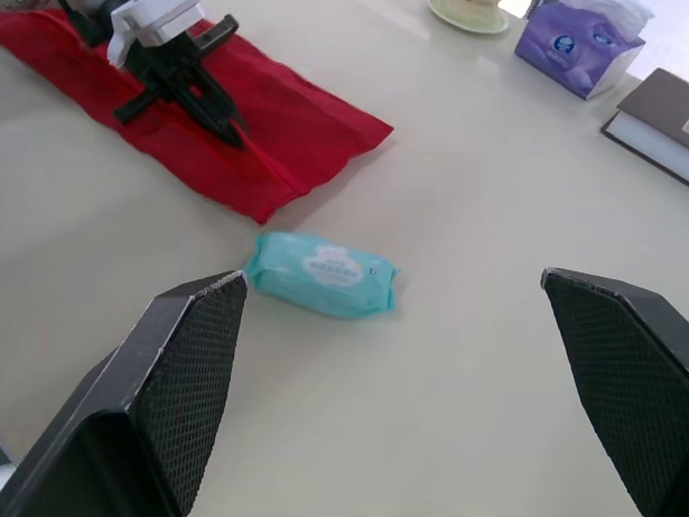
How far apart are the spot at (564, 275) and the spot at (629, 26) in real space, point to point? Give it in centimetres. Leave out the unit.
54.9

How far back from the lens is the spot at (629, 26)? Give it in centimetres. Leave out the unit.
48.6

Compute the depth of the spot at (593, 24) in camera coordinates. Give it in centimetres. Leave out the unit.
50.4

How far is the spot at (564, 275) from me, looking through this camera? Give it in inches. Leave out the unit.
3.7

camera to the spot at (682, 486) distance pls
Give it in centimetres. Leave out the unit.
6.0

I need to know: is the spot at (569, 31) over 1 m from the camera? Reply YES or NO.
NO

